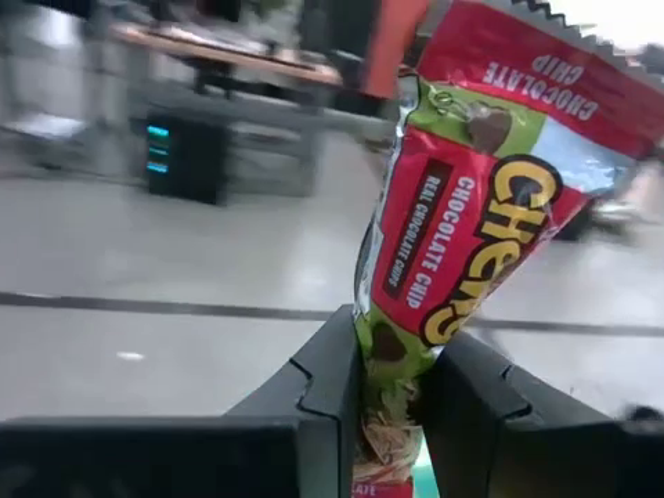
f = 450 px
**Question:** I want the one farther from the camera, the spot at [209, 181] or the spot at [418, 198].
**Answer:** The spot at [209, 181]

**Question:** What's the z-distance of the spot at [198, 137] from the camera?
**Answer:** ~233.5cm

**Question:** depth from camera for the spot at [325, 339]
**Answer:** ~8.5cm

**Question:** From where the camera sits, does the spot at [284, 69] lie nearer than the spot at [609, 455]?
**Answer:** No

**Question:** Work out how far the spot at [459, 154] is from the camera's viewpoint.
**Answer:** ~6.4cm

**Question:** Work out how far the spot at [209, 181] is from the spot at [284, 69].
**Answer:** ~82.7cm

